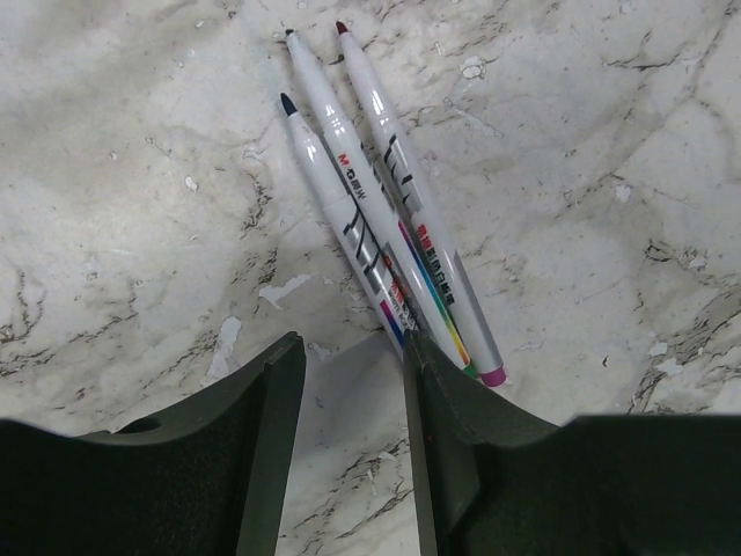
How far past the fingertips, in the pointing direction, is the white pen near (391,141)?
2 inches
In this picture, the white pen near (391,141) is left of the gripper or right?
right
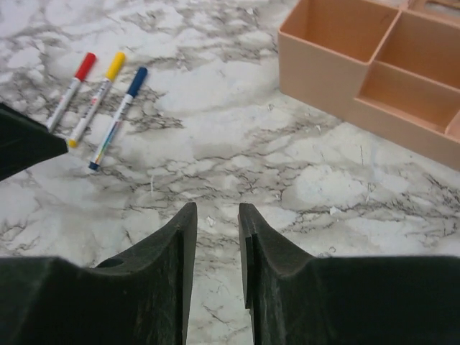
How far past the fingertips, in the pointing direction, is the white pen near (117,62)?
11 inches
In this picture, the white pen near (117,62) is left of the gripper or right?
left
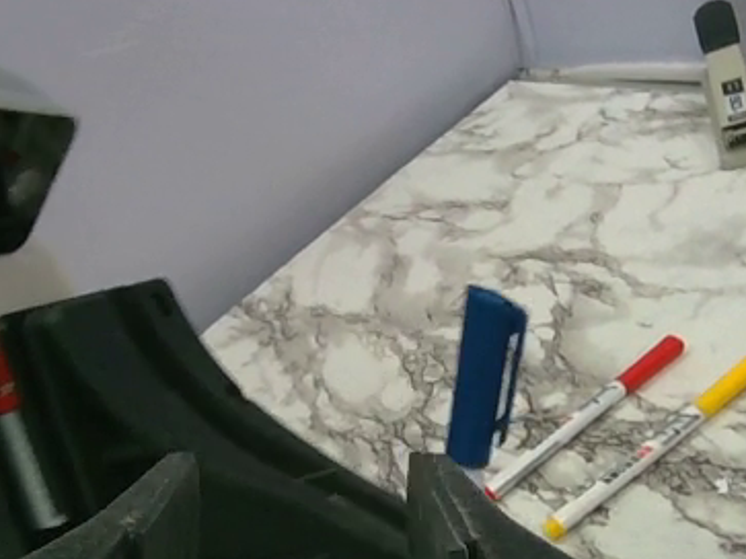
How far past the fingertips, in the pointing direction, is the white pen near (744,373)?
7 inches
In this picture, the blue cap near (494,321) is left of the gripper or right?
right
